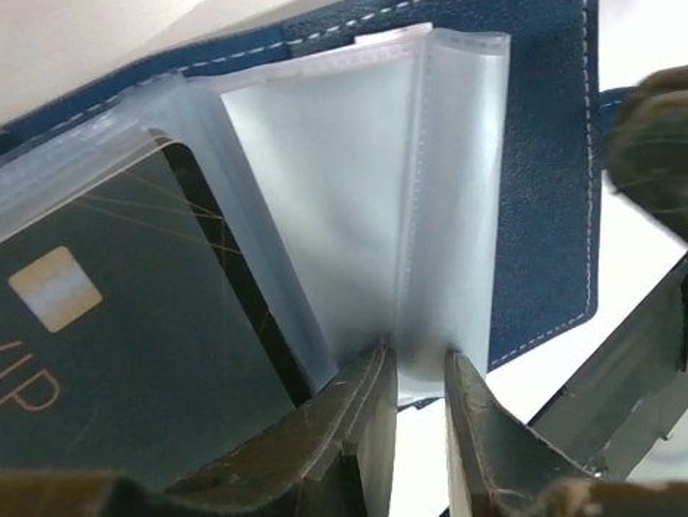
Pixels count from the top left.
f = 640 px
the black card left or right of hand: left
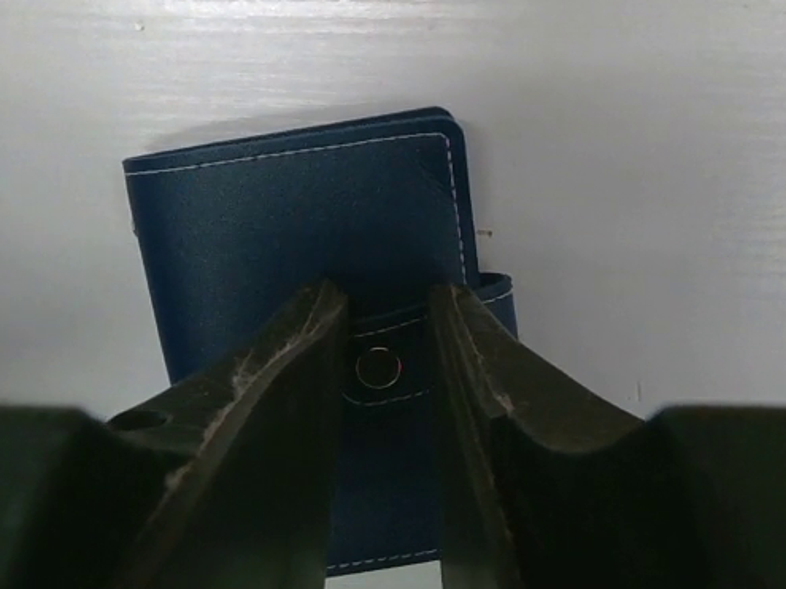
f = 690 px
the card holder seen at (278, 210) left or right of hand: left
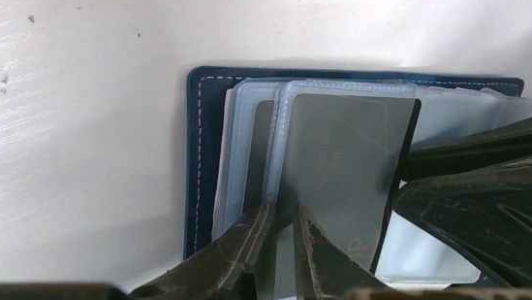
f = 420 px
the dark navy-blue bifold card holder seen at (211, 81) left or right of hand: left
